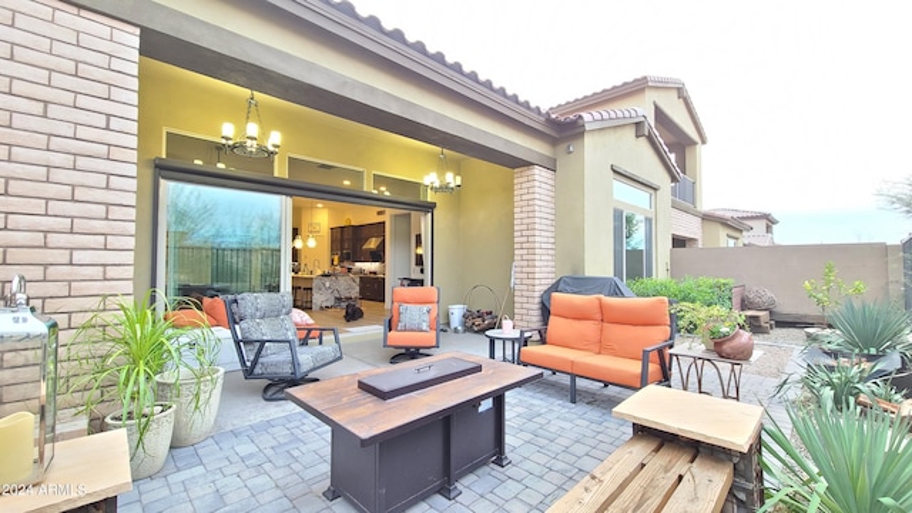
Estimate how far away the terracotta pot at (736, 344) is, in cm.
343.9
